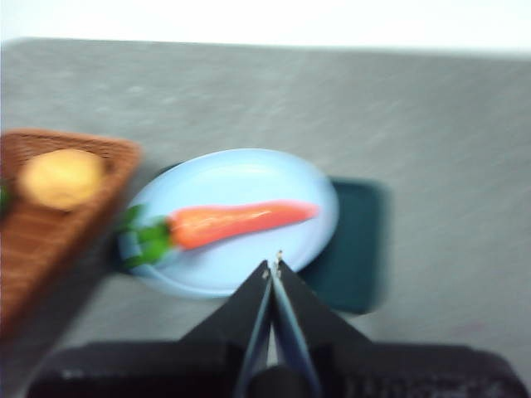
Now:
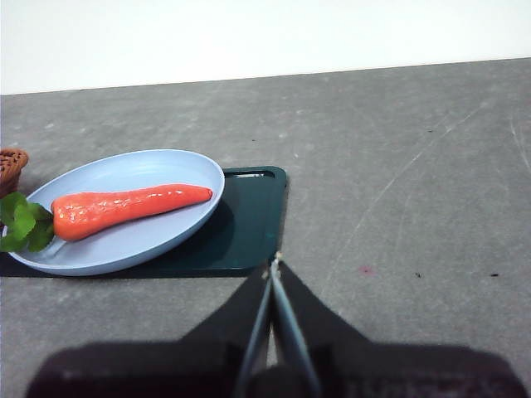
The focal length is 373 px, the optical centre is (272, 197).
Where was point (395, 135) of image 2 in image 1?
[504, 153]
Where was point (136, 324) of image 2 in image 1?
hidden
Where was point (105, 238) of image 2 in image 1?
[218, 248]
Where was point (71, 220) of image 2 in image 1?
[188, 235]
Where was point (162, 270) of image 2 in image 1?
hidden
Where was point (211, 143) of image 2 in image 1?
[303, 135]
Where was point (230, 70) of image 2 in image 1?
[316, 37]
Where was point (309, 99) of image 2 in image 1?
[405, 87]
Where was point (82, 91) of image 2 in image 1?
[161, 45]
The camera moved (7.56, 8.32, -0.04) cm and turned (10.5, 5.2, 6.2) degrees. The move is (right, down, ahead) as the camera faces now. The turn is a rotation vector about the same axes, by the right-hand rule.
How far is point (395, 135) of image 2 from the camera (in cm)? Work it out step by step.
Same point in image 1: (504, 153)
Lens distortion: small
With the camera's turn undone = (504, 153) rotated by (-10.5, -5.2, -6.2) degrees = (455, 200)
Shift in y = 200 − 135 = 65 px
Pixels from centre = 200 − 197 = 3 px
Depth = (focal length × move down − pixels from centre × move ahead) ÷ shift = (373 × 8.32 − 3 × (-0.04)) ÷ 65 = (3103.36 − (-0.12)) ÷ 65 = 3103.48 ÷ 65 = 47.7 cm
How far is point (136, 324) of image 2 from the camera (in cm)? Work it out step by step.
Same point in image 1: hidden, so can't triangulate
Depth by eye ≈ 26.6 cm
